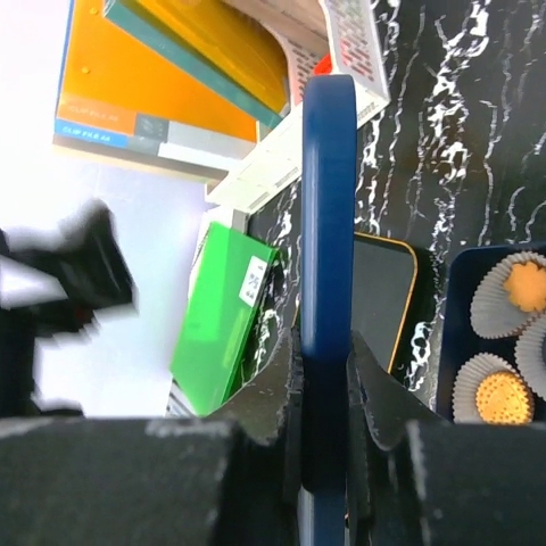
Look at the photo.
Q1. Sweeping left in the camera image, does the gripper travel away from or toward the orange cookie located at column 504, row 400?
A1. away from

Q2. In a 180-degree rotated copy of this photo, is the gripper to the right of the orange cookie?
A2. yes

